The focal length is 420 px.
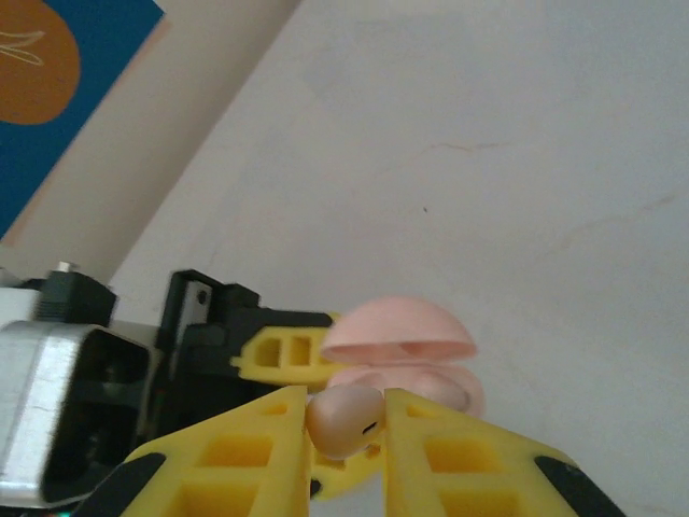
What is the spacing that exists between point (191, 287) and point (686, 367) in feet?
0.844

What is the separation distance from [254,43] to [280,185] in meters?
0.386

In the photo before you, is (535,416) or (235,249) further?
(235,249)

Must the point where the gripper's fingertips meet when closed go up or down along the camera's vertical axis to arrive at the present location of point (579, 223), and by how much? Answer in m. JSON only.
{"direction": "up", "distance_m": 0.057}

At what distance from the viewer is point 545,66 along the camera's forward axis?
1.193ft

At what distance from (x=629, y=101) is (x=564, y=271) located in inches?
5.60

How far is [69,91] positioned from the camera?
0.574m

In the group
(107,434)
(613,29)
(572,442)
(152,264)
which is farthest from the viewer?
(152,264)

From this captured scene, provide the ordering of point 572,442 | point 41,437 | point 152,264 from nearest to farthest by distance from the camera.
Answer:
1. point 41,437
2. point 572,442
3. point 152,264

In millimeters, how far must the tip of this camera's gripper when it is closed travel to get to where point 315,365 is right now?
56

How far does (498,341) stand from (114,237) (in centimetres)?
61.4

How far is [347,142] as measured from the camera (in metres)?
0.463

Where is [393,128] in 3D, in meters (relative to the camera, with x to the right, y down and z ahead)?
(0.054, -0.132, 0.433)

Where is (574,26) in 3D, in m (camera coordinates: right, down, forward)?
(0.204, -0.202, 0.365)

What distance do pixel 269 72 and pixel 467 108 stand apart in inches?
14.41

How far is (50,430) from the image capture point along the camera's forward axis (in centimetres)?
9.5

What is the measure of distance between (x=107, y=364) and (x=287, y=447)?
0.241ft

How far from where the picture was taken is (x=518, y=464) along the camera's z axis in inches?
2.39

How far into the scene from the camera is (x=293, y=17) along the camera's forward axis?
681 mm

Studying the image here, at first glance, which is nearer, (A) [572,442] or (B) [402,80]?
(A) [572,442]

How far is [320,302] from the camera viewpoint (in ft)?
1.256

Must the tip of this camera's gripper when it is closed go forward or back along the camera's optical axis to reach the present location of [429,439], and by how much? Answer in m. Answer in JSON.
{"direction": "back", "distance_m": 0.025}

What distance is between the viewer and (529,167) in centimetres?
32.9

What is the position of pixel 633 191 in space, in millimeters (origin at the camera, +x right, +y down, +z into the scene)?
(195, -44, 278)

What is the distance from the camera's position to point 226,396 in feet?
0.533

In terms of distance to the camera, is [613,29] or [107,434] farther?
[613,29]

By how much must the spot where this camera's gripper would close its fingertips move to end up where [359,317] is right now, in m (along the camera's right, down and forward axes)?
(0.004, -0.016, 0.034)
